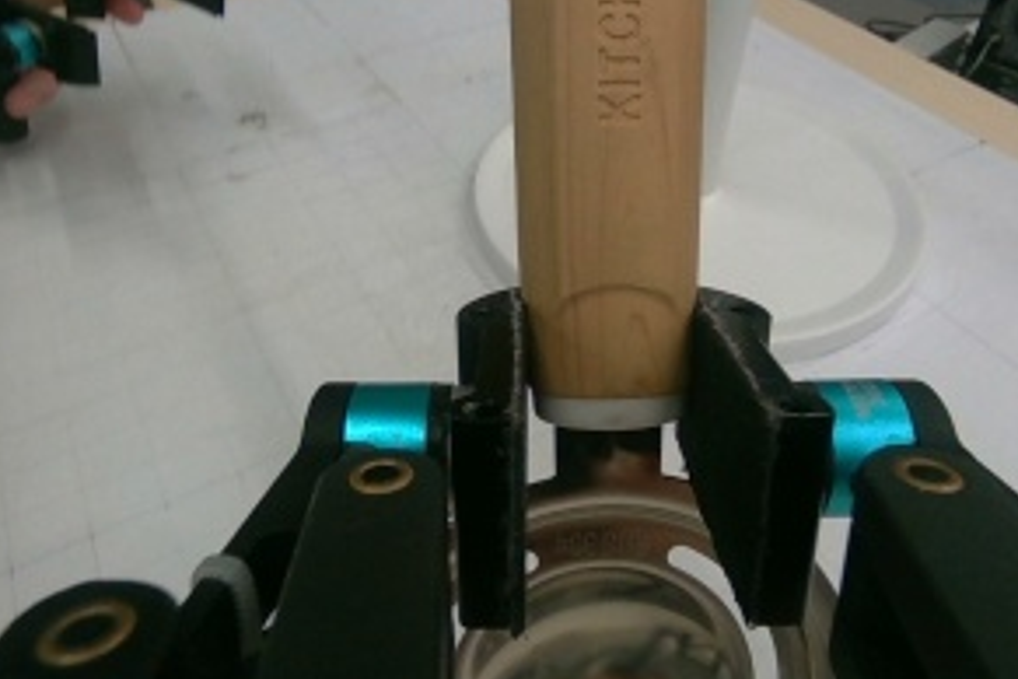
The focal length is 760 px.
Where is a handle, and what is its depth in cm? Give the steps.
Position in the image: (606, 117)
Opposite edges: (515, 168), (701, 168)
Span in pixels = 701 − 515 = 186 px
True span ≈ 2.4 cm
Distance from the camera = focal length × true span ÷ span in pixels = 760 × 2.4 ÷ 186 = 9.8 cm
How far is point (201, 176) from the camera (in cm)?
38.8
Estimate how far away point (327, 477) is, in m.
0.07
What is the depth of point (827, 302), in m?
0.29
